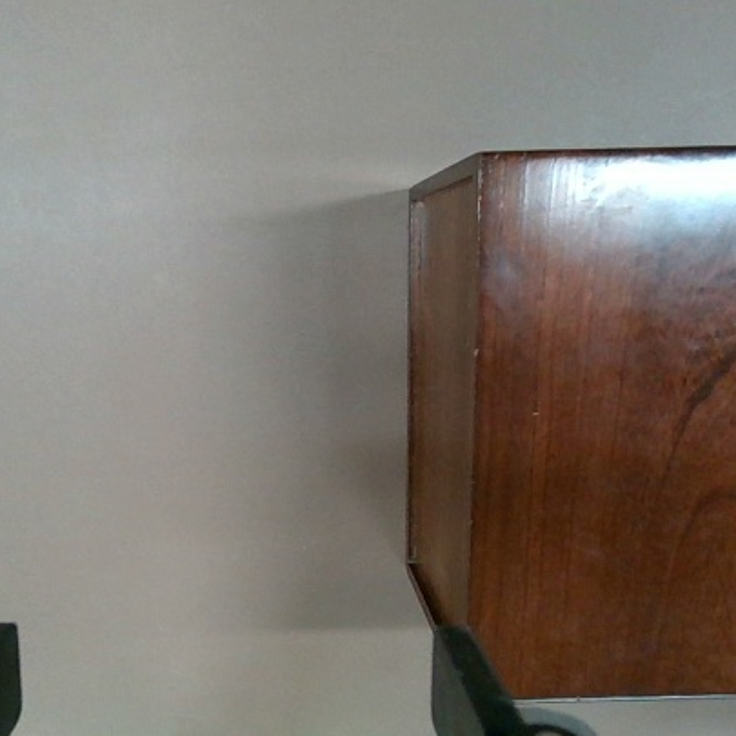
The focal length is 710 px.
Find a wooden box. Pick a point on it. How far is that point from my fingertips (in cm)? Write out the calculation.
Where the fingertips would meet: pixel (225, 663), depth ≈ 16.4 cm
Wooden box: pixel (629, 311), depth ≈ 40.8 cm
Forward = object depth − fingertip depth = 40.8 − 16.4 = 24.4 cm
Right of the fingertips ≈ 22.0 cm
Down from the fingertips ≈ -11.2 cm
Distance = √(forward² + right² + down²) = √(24.4² + 22.0² + (-11.2)²) = 34.7 cm
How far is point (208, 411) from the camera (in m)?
0.634
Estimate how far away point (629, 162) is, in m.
0.392
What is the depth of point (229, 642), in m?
0.676
